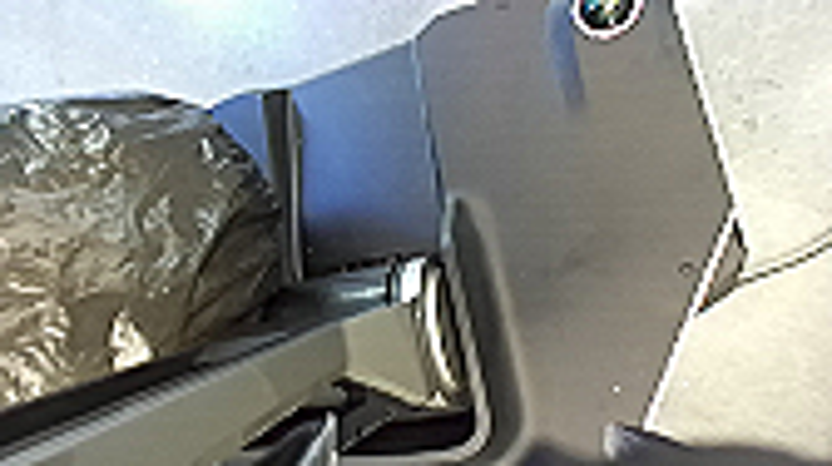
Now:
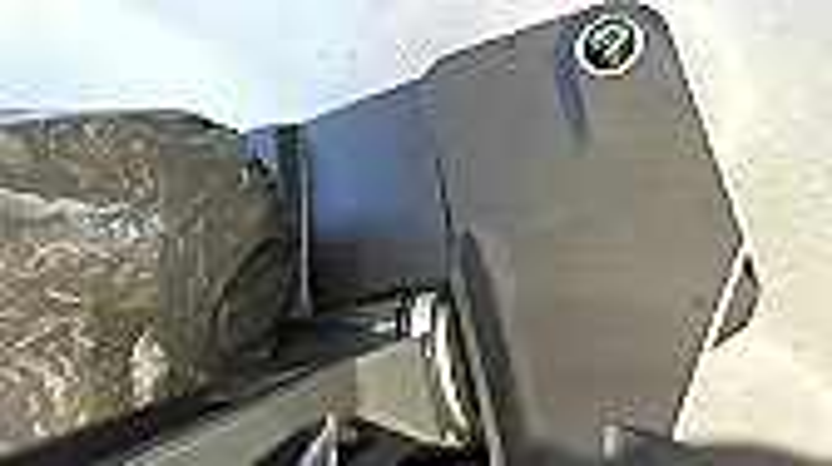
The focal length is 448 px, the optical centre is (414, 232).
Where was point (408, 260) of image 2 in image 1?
[394, 221]
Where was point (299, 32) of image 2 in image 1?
[260, 20]
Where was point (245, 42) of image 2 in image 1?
[207, 37]
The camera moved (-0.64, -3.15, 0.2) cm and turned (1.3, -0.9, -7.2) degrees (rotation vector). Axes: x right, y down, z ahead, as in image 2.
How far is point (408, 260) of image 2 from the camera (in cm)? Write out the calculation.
In image 1: (394, 221)
Lens distortion: small
Corrected for the turn = (394, 221) rotated by (-1.3, 0.9, 7.2) degrees = (402, 229)
Shift in y = 229 - 260 = -31 px
Pixels from centre = 229 - 232 = -3 px
Depth = (focal length · move down - pixels from centre · move ahead) / shift = (448 · (-3.15) - (-3) · 0.2) / (-31) = (-1411.2 - (-0.6)) / (-31) = -1410.6 / (-31) = 45.5 cm
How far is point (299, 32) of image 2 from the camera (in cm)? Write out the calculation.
In image 1: (260, 20)
Lens distortion: small
Corrected for the turn = (260, 20) rotated by (-1.3, 0.9, 7.2) degrees = (296, 16)
Shift in y = 16 - 32 = -16 px
Pixels from centre = 16 - 232 = -216 px
Depth = (focal length · move down - pixels from centre · move ahead) / shift = (448 · (-3.15) - (-216) · 0.2) / (-16) = (-1411.2 - (-43.2)) / (-16) = -1368 / (-16) = 85.5 cm
